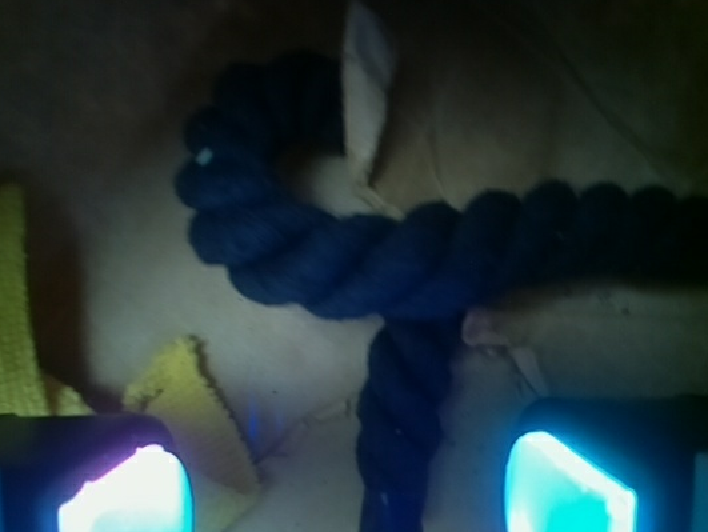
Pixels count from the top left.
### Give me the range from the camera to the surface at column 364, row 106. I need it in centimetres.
I'd say 8 centimetres.

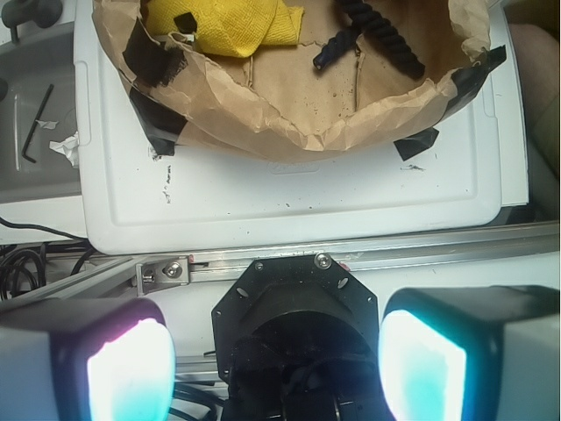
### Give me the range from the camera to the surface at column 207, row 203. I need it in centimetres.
I'd say 29 centimetres.

